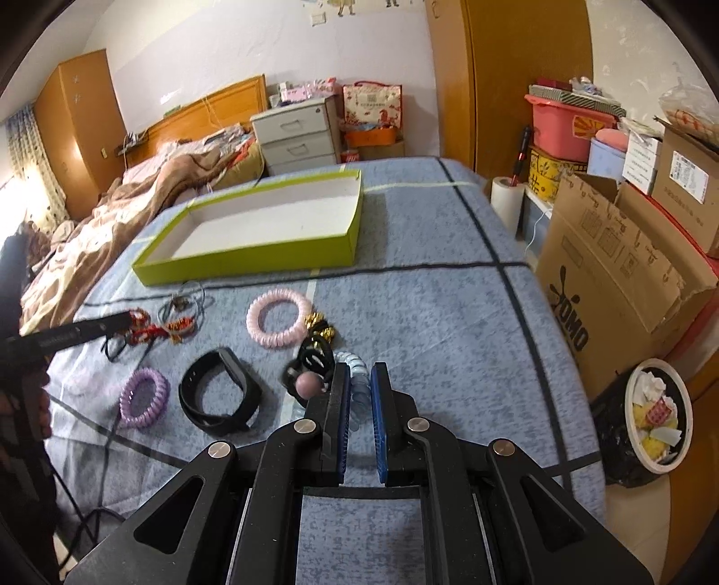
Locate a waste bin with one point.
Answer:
[657,413]

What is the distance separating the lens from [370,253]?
0.787 feet

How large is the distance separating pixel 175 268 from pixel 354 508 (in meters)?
0.270

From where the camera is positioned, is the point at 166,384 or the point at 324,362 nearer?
the point at 324,362

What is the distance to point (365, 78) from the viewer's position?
4.169ft

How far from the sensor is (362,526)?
0.325 feet

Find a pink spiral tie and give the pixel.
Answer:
(278, 317)

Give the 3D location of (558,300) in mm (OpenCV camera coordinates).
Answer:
(502, -4, 559)

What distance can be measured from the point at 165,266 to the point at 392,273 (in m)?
0.234

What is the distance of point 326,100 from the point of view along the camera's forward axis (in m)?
1.089

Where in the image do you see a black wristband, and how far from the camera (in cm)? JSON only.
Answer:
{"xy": [220, 393], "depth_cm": 16.3}

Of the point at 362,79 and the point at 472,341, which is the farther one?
the point at 362,79

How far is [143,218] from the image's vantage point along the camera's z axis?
672mm

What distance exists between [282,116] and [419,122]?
87.3 cm

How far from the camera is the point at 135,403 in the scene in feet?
0.517

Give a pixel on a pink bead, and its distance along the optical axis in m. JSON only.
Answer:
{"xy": [307, 384], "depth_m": 0.137}

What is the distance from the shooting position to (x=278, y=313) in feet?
0.677

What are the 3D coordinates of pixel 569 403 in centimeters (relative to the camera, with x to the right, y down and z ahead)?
(12.4, 5.9, 11.9)

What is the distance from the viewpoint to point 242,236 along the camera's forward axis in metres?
0.299

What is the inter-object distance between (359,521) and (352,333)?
11.6 cm

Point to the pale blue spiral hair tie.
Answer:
(357,391)

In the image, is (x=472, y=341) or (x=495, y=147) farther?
(x=495, y=147)

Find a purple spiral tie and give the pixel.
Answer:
(143, 398)
